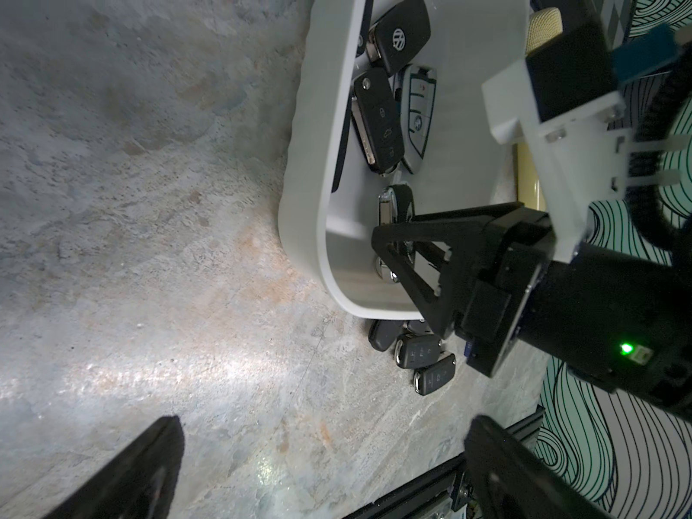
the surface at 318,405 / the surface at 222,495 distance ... 0.089 meters
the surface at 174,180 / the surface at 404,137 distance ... 0.170 meters
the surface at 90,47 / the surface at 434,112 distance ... 0.238 meters
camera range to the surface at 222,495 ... 0.195 meters
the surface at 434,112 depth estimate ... 0.261 meters
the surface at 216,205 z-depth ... 0.163 meters
